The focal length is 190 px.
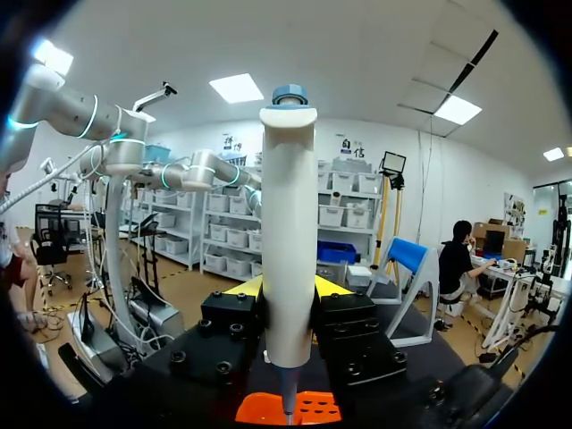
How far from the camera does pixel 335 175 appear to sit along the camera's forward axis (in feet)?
7.28

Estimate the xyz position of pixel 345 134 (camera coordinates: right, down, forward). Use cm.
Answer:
(86.6, -115.6, 269.0)

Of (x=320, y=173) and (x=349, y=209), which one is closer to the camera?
(x=349, y=209)

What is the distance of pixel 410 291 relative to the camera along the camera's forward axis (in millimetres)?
340

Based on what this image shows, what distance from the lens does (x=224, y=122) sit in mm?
3124

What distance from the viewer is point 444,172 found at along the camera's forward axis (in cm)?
233.2

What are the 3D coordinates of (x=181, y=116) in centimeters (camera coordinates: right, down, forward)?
(-207.0, -176.8, 287.6)

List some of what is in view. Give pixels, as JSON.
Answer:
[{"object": "pipette", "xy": [288, 242]}, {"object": "bin", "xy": [313, 410]}]

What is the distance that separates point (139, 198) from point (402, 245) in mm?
4363

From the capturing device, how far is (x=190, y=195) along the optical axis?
2.60m

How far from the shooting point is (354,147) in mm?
2656

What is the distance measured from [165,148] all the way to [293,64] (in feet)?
9.53

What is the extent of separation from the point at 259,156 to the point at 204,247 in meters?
1.63

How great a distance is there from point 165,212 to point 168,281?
1720 mm

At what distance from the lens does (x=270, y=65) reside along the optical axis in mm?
1646

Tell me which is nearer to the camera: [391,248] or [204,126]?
[391,248]

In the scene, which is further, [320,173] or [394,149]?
[394,149]

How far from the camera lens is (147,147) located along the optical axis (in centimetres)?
278.8
